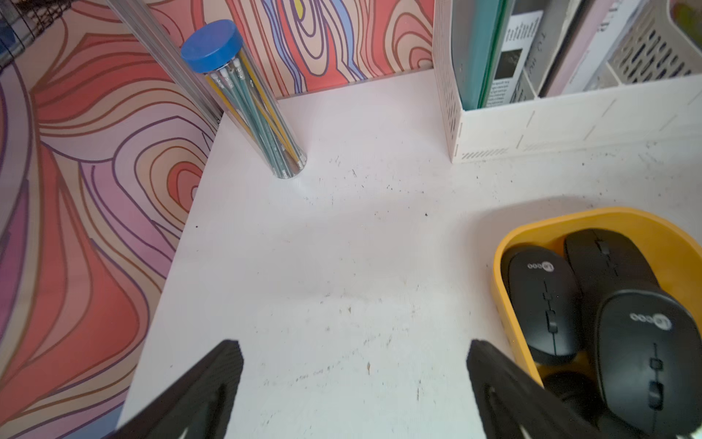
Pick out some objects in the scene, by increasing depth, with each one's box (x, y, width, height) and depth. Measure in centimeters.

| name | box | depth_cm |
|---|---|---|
| black computer mouse | [543, 371, 61, 52] | 21.2 |
| pink book | [546, 0, 70, 97] | 21.9 |
| black computer mouse | [501, 245, 82, 119] | 22.1 |
| teal book | [451, 0, 63, 110] | 22.8 |
| black computer mouse | [564, 229, 94, 65] | 23.4 |
| clear tube with blue lid | [181, 20, 125, 159] | 25.6 |
| white plastic basket | [433, 0, 269, 162] | 27.9 |

